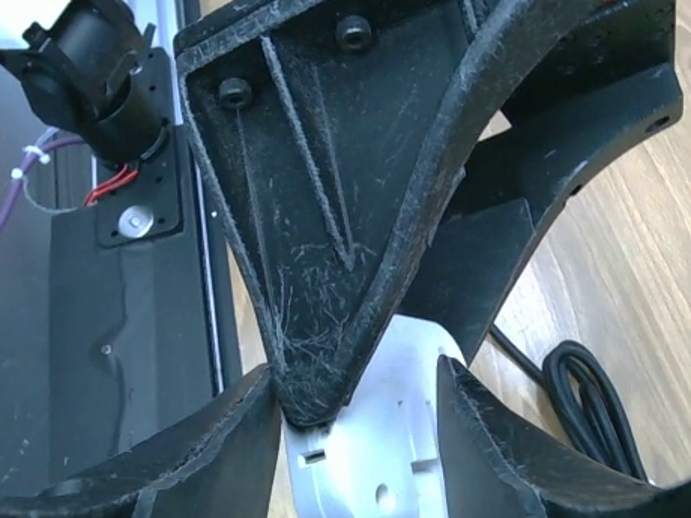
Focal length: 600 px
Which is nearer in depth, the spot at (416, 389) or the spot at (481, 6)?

Of the two, the spot at (416, 389) and the spot at (481, 6), the one nearest the camera is the spot at (481, 6).

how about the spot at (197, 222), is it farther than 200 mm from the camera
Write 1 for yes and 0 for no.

1

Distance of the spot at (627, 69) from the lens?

The image puts the spot at (627, 69) at a depth of 168 mm.

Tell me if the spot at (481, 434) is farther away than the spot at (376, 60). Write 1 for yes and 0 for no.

0

